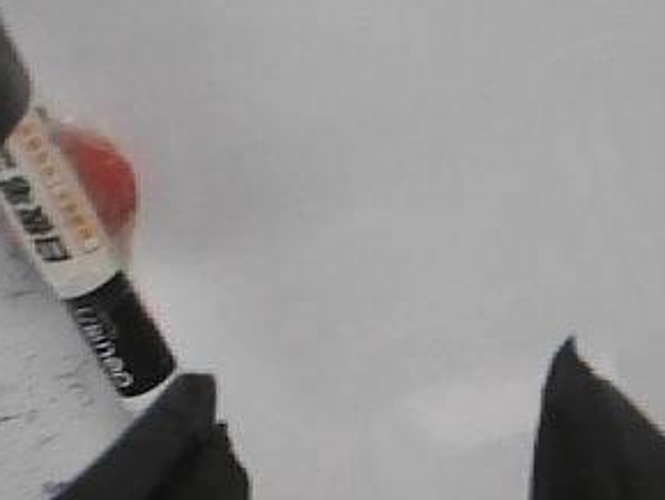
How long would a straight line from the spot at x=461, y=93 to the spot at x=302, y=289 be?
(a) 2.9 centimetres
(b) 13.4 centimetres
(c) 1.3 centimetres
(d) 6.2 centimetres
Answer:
(d)
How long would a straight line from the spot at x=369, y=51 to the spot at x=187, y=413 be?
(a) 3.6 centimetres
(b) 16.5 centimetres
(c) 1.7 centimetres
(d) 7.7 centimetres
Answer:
(b)
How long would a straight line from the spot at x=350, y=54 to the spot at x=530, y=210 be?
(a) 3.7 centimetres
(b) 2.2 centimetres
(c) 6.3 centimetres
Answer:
(c)
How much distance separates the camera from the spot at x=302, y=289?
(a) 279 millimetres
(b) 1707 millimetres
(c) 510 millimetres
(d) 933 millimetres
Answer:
(a)
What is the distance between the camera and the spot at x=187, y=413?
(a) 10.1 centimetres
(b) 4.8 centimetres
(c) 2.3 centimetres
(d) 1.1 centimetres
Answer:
(a)
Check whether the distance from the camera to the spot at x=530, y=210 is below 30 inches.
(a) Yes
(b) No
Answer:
(a)
